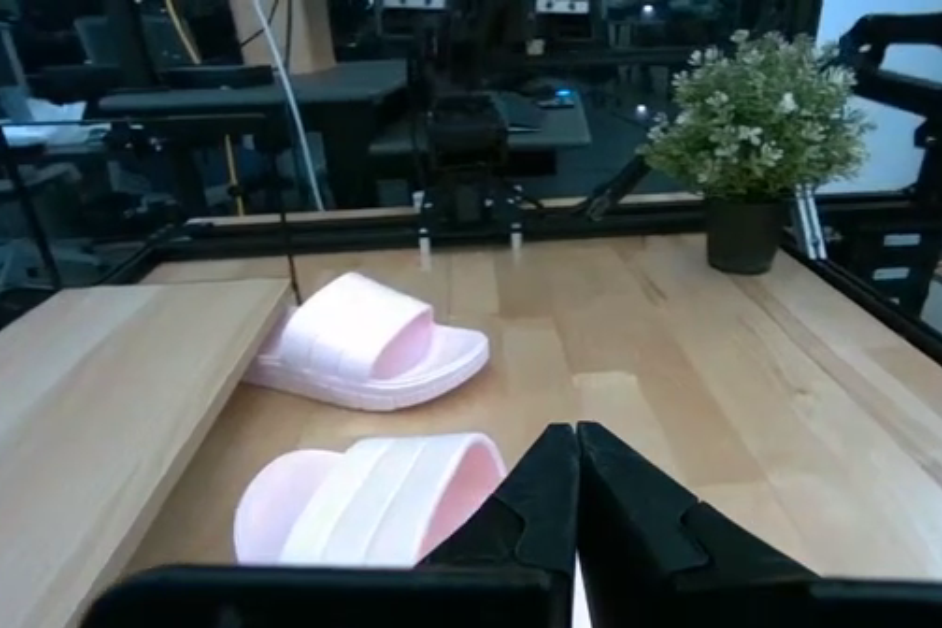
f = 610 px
Q: lateral offset of the slide itself near <357, 354> from the end effector's fingertips. Report lengths in centimetres. 11.9 to the left
What is the forward (approach-axis) distance from the jaw tips to the slide itself near <357, 354>? Report lengths in centimetres. Just the number. 29.1
